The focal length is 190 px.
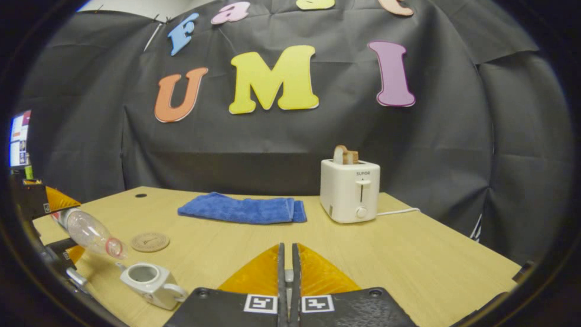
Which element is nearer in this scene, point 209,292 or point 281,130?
point 209,292

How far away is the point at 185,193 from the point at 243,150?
35.7cm

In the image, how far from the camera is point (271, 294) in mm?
70

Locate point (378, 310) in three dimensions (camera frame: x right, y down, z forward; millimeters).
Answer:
(36, 65, 49)

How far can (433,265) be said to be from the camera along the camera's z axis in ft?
0.715

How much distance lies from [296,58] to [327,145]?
1.376ft

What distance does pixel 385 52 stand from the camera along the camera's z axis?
565 millimetres

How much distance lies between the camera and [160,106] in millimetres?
837

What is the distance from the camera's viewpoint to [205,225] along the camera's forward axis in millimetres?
454

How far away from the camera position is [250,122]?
0.758 metres

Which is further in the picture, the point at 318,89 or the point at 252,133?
the point at 252,133

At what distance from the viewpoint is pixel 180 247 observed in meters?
0.323

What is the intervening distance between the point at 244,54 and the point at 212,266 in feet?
2.928

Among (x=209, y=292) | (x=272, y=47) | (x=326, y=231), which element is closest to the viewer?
(x=209, y=292)

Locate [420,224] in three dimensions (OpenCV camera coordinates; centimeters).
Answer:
(33.5, 17.1, 39.1)

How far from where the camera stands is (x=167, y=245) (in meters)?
0.320

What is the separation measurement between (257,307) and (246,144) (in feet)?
2.436

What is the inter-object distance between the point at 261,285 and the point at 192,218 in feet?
1.682

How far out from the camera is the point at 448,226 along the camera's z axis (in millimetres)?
574

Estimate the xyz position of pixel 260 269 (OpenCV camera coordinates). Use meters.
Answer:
(-0.017, 0.068, 0.095)

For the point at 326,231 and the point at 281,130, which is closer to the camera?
the point at 326,231

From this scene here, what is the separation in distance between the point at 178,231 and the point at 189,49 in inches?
41.15

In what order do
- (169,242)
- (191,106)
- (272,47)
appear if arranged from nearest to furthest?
(169,242) < (272,47) < (191,106)
